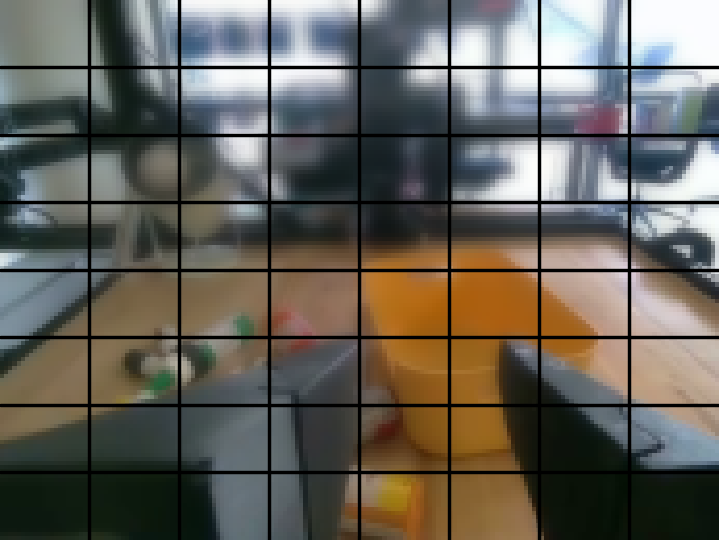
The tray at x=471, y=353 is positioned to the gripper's right.
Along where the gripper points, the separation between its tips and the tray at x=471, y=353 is 30.4 centimeters.
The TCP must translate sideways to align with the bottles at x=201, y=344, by 17.5 centimeters left.
